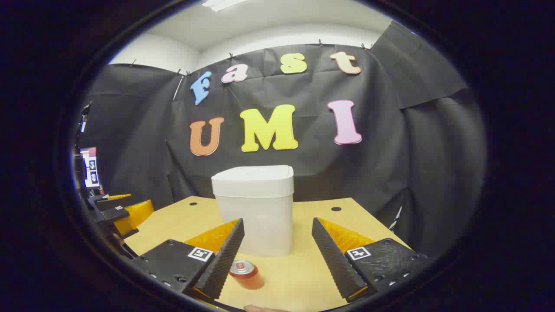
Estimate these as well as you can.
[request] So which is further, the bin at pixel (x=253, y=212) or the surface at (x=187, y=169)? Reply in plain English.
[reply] The surface at (x=187, y=169) is further.
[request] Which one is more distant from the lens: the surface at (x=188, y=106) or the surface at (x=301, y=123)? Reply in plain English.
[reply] It's the surface at (x=188, y=106).
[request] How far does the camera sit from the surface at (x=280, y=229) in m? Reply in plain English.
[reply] Depth: 0.308 m.
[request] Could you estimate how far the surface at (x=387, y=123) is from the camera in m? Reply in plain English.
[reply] 0.625 m, roughly.
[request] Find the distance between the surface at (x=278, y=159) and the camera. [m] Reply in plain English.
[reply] Somewhere near 0.814 m.
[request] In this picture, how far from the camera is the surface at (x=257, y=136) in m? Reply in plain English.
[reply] Roughly 0.826 m from the viewpoint.
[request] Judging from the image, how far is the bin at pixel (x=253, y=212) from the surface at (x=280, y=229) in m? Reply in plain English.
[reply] I get 0.084 m.
